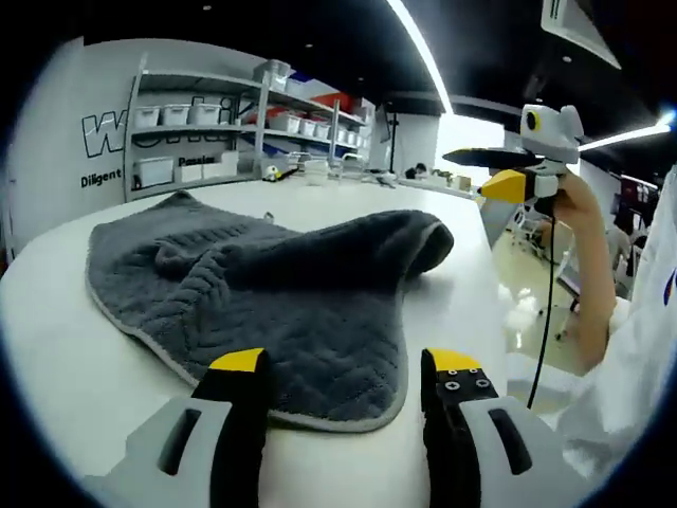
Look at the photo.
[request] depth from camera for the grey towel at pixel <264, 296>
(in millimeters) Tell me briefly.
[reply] In this image, the depth of the grey towel at pixel <264, 296> is roughly 181 mm.
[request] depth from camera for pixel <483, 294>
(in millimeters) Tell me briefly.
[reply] In this image, the depth of pixel <483, 294> is roughly 227 mm.
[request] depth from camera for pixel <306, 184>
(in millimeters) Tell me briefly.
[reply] In this image, the depth of pixel <306, 184> is roughly 1095 mm.
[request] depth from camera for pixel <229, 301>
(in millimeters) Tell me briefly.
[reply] In this image, the depth of pixel <229, 301> is roughly 168 mm.
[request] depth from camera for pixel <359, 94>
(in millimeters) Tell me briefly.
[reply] In this image, the depth of pixel <359, 94> is roughly 4236 mm.
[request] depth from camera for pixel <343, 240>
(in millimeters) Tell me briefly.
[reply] In this image, the depth of pixel <343, 240> is roughly 197 mm.
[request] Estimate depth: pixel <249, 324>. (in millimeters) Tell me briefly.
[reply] From where the picture was taken, pixel <249, 324> is about 148 mm away.
